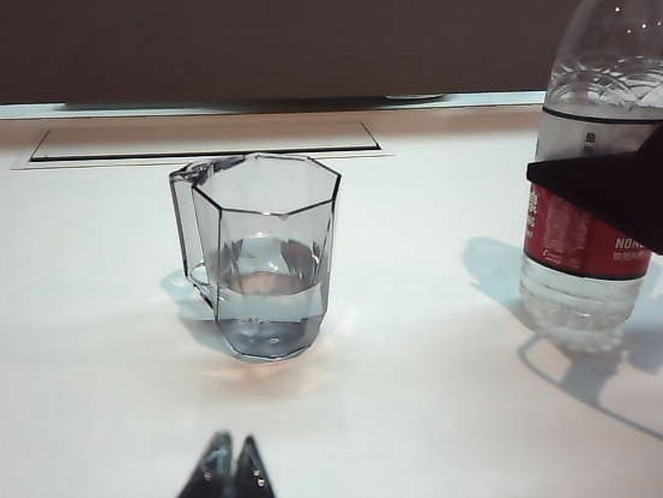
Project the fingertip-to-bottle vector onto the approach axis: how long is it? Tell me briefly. Close to 20.4 centimetres.
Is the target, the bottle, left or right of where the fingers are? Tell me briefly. Right for the bottle.
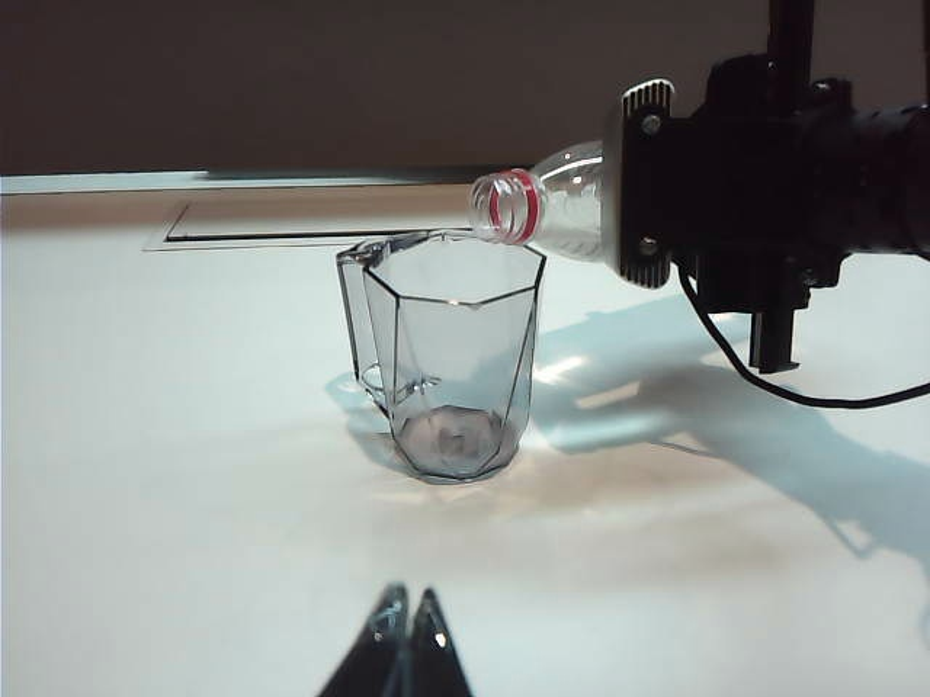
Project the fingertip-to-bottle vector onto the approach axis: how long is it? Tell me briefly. Close to 24.6 centimetres.
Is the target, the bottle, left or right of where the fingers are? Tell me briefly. Right for the bottle.
